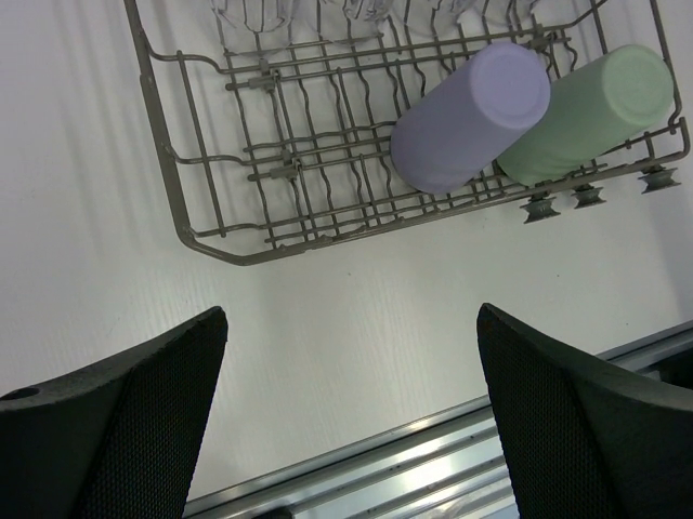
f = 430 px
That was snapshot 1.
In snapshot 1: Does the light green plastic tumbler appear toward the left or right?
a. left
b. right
b
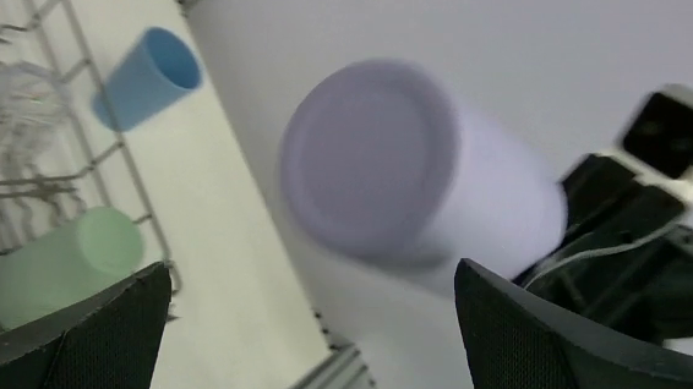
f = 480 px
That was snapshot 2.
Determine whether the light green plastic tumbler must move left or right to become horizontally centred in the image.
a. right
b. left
a
